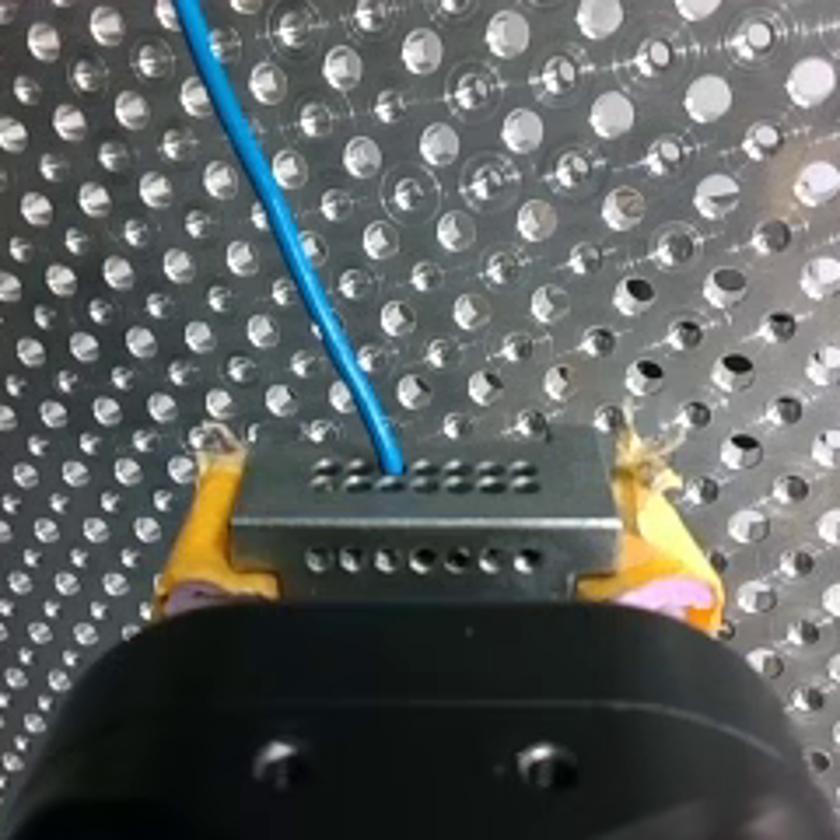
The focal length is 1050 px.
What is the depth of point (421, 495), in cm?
11.9
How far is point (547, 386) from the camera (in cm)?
25.8
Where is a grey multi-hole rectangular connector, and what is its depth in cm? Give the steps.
Pixel: (491, 526)
Edges: (232, 531), (612, 510)
Size in pixels = √((612 - 232)² + (531 - 510)²) = 381 px
Physical size ≈ 4.3 cm
Distance from the camera = focal length · physical size / size in pixels = 1050 · 4.3 / 381 = 11.9 cm
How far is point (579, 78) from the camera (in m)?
0.223
